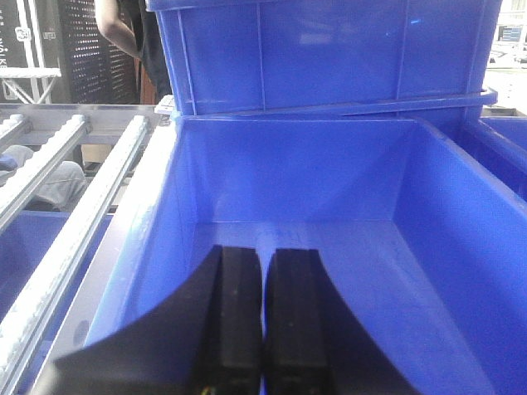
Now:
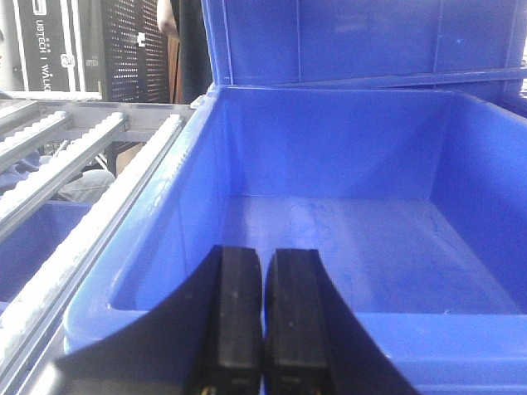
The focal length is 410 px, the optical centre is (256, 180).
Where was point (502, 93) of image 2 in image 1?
[462, 119]
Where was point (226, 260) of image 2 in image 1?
on the gripper
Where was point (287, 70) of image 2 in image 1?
[251, 98]
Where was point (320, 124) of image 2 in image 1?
[285, 152]
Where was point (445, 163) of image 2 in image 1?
[406, 189]
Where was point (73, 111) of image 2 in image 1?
[30, 113]
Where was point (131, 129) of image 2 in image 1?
[94, 131]
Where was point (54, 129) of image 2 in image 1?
[11, 135]
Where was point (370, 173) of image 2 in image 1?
[335, 197]
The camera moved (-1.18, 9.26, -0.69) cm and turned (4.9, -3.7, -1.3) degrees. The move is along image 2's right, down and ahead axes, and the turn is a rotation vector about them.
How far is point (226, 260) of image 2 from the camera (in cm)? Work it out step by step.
Same point in image 1: it moves with the camera, so can't triangulate
Estimated depth ~ 10.5 cm
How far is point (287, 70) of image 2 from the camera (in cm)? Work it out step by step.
Same point in image 1: (251, 98)
Lens distortion: small
With the camera's turn undone = (251, 98) rotated by (-4.9, 3.7, 1.3) degrees = (279, 134)
Shift in y = 134 - 70 = 64 px
Pixels from centre = 134 - 180 = -46 px
Depth = (focal length * move down - pixels from centre * move ahead) / shift = (410 * 9.26 - (-46) * (-0.69)) / 64 = (3796.6 - 31.74) / 64 = 3764.86 / 64 = 58.8 cm
